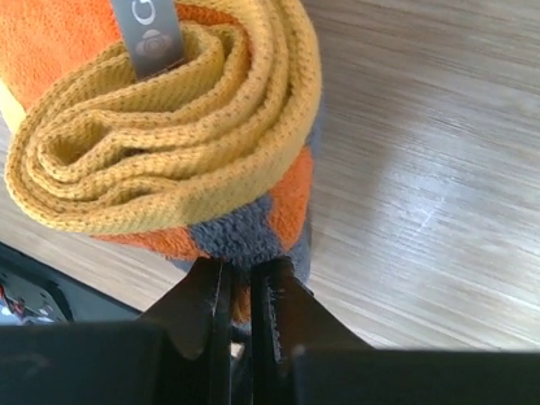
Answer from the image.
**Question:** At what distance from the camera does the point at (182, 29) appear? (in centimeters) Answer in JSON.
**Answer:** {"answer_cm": 9.8}

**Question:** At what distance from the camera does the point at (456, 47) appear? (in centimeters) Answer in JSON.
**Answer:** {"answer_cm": 11.2}

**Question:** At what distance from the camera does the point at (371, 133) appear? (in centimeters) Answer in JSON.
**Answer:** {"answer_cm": 14.1}

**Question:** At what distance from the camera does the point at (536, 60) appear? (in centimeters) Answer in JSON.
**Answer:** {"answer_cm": 10.6}

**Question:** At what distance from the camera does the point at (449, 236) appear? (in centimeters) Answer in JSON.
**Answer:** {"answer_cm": 15.8}

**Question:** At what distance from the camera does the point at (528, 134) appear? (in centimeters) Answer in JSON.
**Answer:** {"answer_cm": 12.0}

